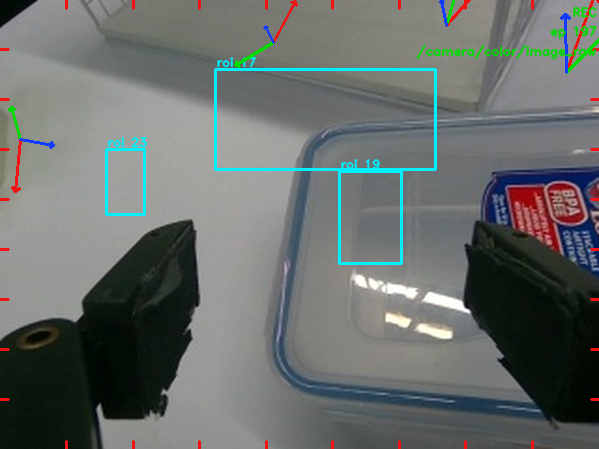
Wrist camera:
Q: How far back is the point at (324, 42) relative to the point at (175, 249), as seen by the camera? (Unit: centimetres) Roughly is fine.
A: 23
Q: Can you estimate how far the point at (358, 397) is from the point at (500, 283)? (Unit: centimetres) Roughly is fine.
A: 6
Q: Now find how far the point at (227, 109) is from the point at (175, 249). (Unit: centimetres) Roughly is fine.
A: 26
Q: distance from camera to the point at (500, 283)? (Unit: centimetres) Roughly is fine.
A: 8
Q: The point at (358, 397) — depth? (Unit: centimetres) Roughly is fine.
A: 12
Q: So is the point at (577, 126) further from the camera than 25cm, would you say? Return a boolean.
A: false
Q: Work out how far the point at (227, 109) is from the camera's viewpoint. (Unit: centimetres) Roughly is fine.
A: 32
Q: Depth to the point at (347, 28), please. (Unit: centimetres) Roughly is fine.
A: 32
